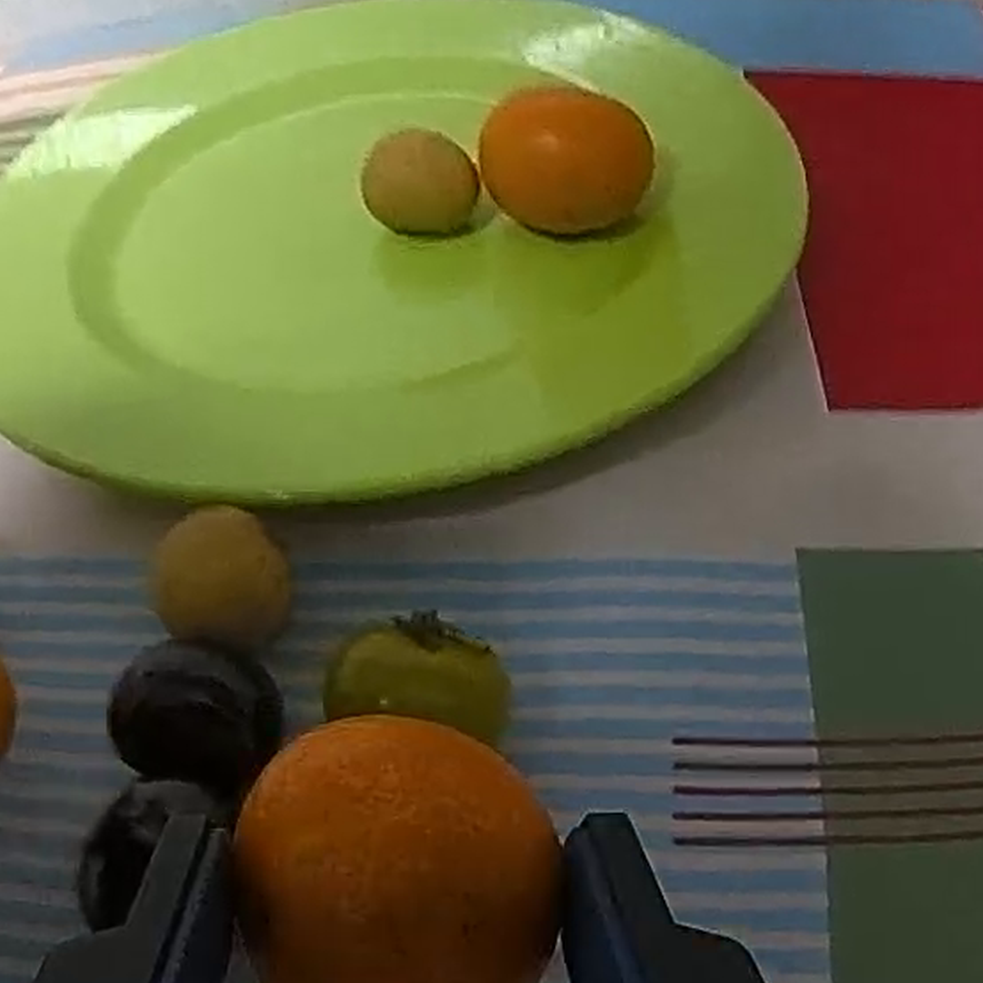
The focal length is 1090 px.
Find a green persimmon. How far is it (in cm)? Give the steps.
Pixel: (417, 673)
Opposite edges: (328, 657), (512, 688)
Span in pixels = sqrt((512 - 328)**2 + (688 - 657)**2) = 187 px
True span ~ 2.9 cm
Depth = focal length * true span / span in pixels = 1090 * 2.9 / 187 = 16.9 cm
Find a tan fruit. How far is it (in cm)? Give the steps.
Pixel: (220, 577)
Opposite edges: (152, 564), (294, 588)
Span in pixels = sqrt((294 - 152)**2 + (588 - 564)**2) = 144 px
True span ~ 2.6 cm
Depth = focal length * true span / span in pixels = 1090 * 2.6 / 144 = 19.7 cm
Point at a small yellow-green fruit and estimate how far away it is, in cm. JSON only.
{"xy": [417, 183], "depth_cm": 25.1}
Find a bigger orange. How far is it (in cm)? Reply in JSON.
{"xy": [398, 886], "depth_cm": 10.2}
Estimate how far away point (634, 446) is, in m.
0.22
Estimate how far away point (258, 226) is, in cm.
27.7
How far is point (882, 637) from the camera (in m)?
0.18
